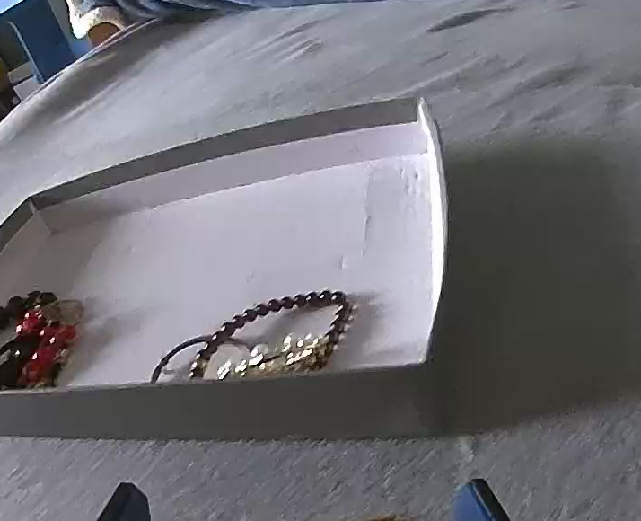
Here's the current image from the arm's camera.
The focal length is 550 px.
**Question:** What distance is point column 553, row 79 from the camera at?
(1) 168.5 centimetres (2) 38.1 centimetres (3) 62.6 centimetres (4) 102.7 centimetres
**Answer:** 2

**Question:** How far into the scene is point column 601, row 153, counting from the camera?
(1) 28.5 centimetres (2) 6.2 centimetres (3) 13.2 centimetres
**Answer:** 1

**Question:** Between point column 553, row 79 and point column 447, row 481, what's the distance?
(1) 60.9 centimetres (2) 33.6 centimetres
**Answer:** 2

